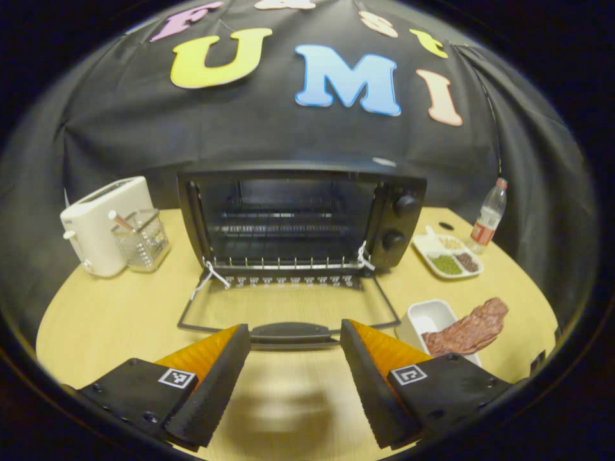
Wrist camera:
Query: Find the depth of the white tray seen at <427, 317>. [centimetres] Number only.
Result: 24.3
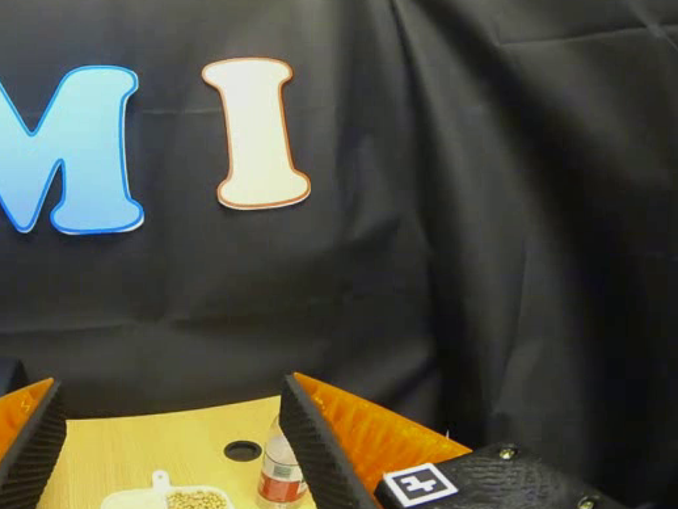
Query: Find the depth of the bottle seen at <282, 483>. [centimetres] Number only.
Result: 40.1
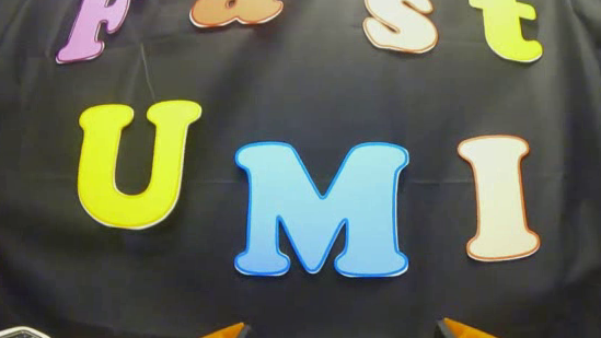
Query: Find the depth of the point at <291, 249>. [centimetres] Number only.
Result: 62.7
